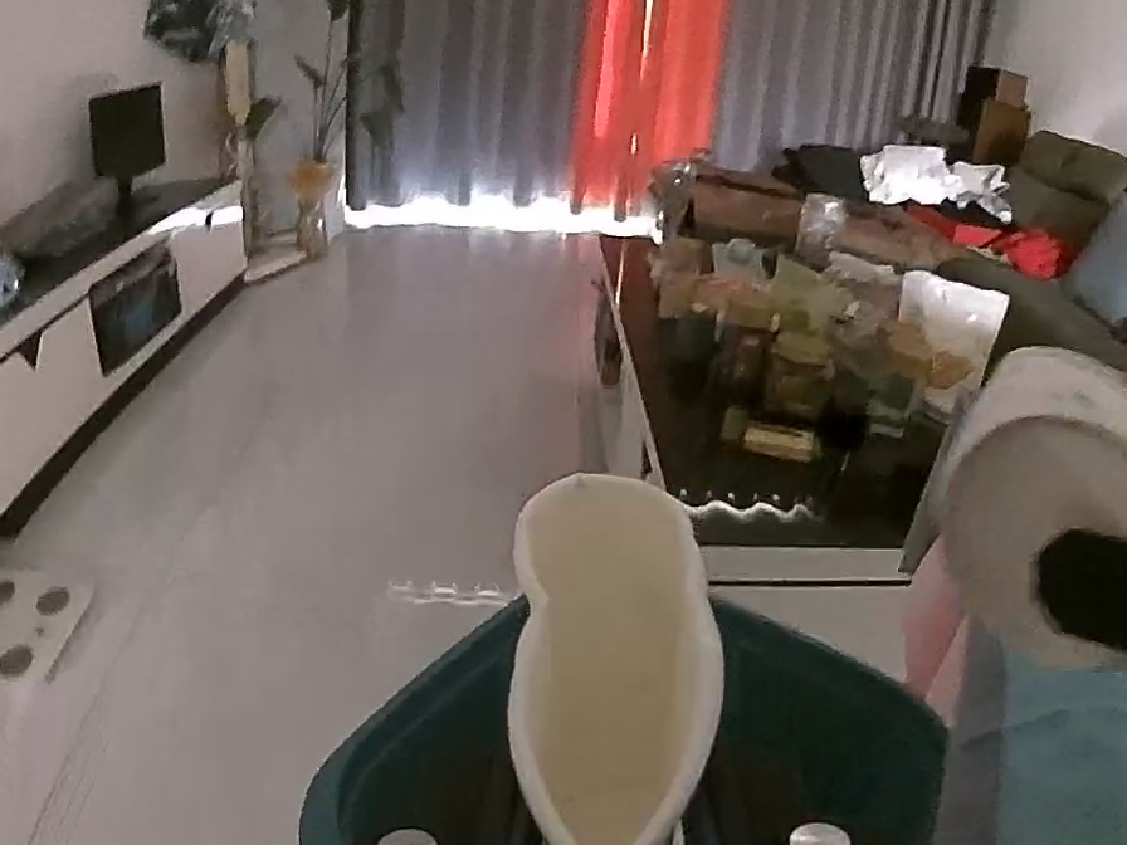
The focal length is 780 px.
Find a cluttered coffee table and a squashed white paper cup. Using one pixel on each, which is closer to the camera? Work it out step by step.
Cluttered coffee table: at (799, 391), depth: about 106.7 cm
Squashed white paper cup: at (611, 694), depth: about 10.0 cm
Comparison: 10.0 < 106.7
Closer: squashed white paper cup
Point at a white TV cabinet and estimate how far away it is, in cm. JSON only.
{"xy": [9, 405], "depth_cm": 124.6}
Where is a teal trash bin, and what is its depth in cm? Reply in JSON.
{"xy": [864, 714], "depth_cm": 29.5}
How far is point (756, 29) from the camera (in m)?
3.076
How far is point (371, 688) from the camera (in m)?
1.135
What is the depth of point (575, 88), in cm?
321.1
